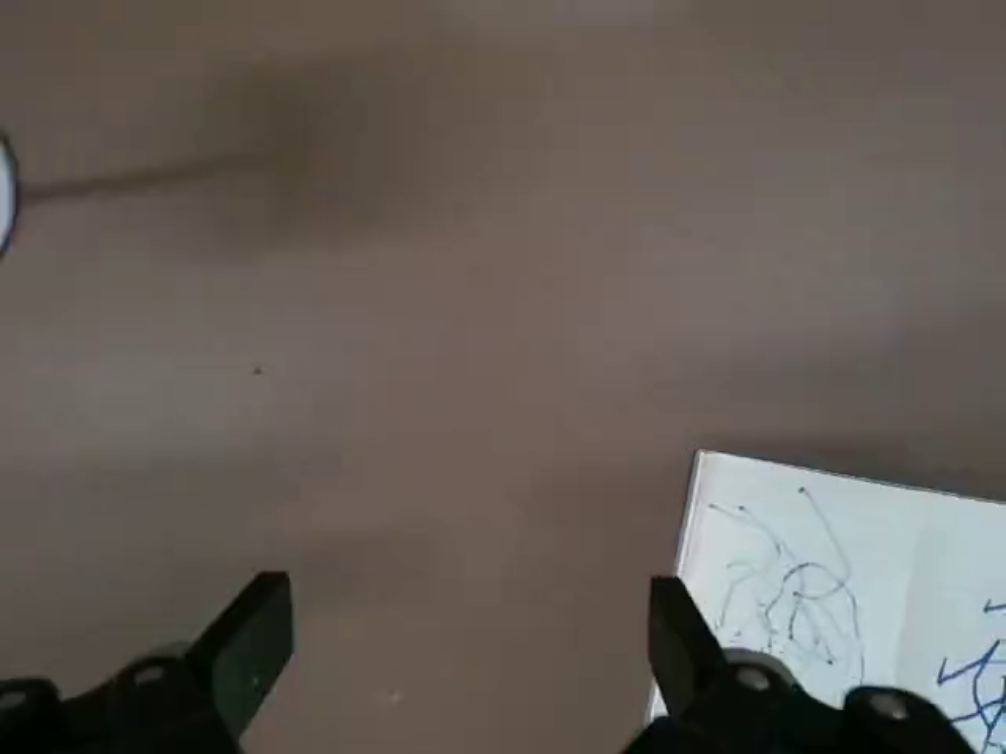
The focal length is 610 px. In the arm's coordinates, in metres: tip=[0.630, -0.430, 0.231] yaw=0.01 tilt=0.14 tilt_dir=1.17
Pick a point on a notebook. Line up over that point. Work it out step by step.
Notebook: at (857, 580)
Where the gripper would land: (479, 466)
Offset right in the image ≈ 0.236 m
Offset up in the image ≈ -0.072 m
Image right, in the arm's axes = (cos(yaw), sin(yaw)) = (cos(0.01), sin(0.01)) = (1.000, 0.010)
Image up, in the arm's axes = (-sin(yaw), cos(yaw)) = (-0.010, 1.000)
Move = offset right × image right + offset up × image up = 0.236 × (1.000, 0.010) + (-0.072) × (-0.010, 1.000) = (0.237, -0.070) m
Goal = tip + move = (0.630, -0.430) + (0.237, -0.070) = (0.867, -0.500) m
Length of the move = √(0.237² + (-0.070)²) = 0.247 m
Lined up before the move (within 0.02 m)? 0.247 ≥ 0.02, so no
